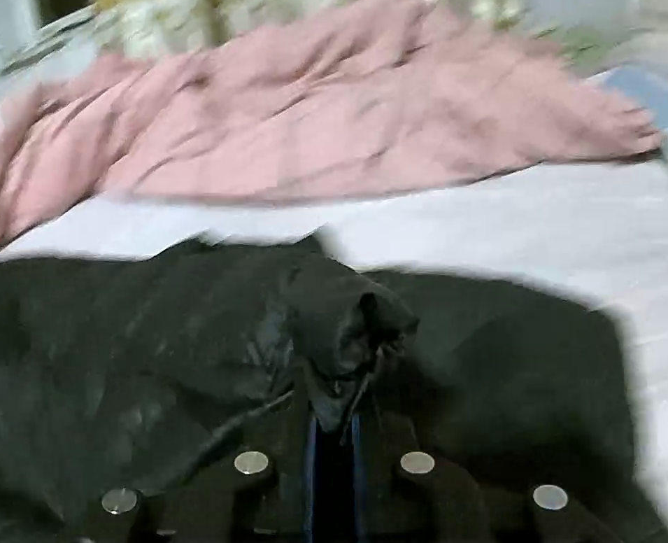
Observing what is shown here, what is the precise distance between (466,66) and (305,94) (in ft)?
0.77

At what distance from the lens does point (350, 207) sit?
18.05 inches

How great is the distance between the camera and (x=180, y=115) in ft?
1.89

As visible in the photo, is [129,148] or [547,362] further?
[129,148]

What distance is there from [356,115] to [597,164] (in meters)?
0.32

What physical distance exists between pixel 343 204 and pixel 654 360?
0.34 metres

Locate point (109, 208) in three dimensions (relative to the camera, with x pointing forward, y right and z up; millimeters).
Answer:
(562, -326, 90)

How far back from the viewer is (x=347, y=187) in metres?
0.47

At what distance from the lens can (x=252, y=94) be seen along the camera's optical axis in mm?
627

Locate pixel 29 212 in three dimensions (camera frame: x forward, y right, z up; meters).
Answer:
(0.543, -0.472, 0.091)

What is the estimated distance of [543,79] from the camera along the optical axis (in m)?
0.47

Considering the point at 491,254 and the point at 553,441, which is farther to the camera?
the point at 491,254

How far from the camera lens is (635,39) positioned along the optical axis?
666 mm

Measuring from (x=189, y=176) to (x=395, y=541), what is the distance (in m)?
0.52

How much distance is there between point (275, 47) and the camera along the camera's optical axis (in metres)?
0.64

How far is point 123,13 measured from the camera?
95.0 cm

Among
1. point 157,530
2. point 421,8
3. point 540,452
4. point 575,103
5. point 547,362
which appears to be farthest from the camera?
point 421,8

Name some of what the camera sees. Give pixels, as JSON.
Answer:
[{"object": "black jacket", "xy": [109, 355]}]
